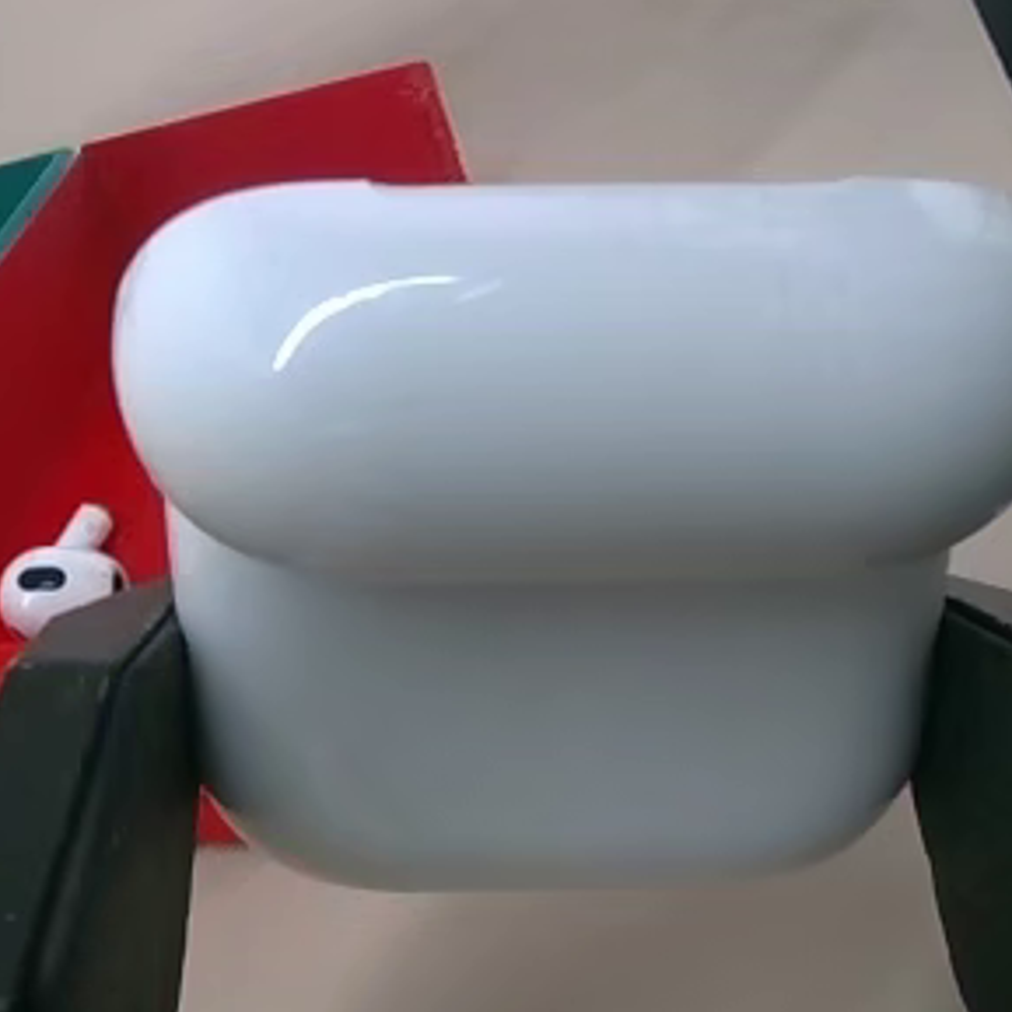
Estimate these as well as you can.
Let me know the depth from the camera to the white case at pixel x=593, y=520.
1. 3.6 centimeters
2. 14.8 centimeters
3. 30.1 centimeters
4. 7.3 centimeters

4.

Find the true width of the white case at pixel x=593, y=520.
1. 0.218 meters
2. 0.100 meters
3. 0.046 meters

3.

